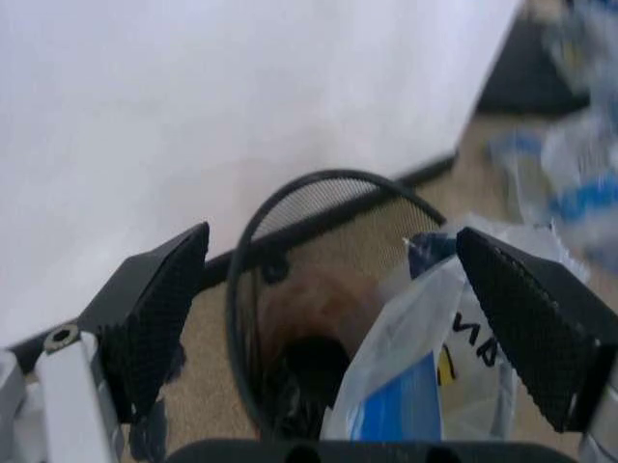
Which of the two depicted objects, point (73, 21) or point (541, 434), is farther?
point (541, 434)

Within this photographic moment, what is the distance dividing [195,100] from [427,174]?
0.558 m

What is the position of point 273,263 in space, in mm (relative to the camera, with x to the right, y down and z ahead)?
(-63, 41, 572)

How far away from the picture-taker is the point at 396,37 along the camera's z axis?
450 millimetres

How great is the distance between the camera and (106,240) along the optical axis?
392 mm

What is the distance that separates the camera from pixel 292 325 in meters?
0.536

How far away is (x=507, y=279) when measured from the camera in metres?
0.096

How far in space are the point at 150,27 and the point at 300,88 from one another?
18.6cm

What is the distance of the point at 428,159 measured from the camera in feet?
2.307

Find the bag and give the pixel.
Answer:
(425, 367)

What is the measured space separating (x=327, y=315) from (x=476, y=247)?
0.454 m

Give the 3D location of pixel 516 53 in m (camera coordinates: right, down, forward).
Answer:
(0.701, -0.456, 1.053)

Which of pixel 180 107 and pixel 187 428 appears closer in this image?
pixel 180 107

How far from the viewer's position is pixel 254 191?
1.569ft

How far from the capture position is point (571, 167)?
66.3 cm

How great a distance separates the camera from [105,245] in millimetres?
395

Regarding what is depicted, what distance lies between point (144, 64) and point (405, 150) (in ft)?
1.589

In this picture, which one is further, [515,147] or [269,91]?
[515,147]
